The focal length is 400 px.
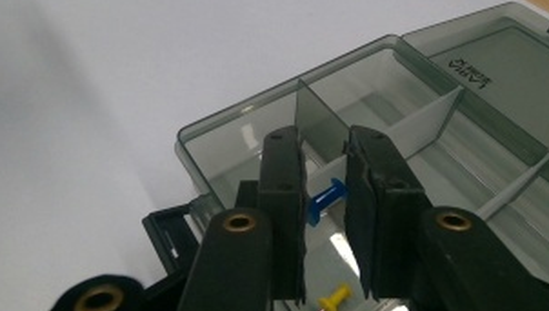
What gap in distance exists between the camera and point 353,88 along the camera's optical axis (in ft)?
0.72

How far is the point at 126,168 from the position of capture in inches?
8.19

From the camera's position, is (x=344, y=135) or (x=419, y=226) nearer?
(x=419, y=226)

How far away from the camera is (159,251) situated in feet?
0.48

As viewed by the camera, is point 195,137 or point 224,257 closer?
point 224,257

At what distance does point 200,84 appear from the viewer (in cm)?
24.4

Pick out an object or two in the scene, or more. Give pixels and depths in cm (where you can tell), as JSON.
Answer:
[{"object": "yellow pushpin", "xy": [333, 299], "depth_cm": 16.1}, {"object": "clear organizer box", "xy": [488, 135]}, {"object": "blue pushpin", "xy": [324, 195]}]

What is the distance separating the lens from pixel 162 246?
0.15 m

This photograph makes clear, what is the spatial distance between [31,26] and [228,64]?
14.4 centimetres

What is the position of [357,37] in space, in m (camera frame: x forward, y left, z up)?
(0.272, -0.058, 0.083)

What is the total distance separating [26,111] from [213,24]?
13.0 centimetres

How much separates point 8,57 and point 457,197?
0.28 metres

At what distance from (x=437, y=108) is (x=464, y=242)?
134 mm

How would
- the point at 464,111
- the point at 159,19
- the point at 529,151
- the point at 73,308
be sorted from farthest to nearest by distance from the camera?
the point at 159,19
the point at 464,111
the point at 529,151
the point at 73,308

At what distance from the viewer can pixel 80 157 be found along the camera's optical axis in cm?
21.2

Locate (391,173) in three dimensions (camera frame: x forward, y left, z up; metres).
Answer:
(0.080, -0.024, -0.004)

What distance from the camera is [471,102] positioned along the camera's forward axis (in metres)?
0.18

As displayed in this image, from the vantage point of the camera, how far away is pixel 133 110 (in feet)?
0.76
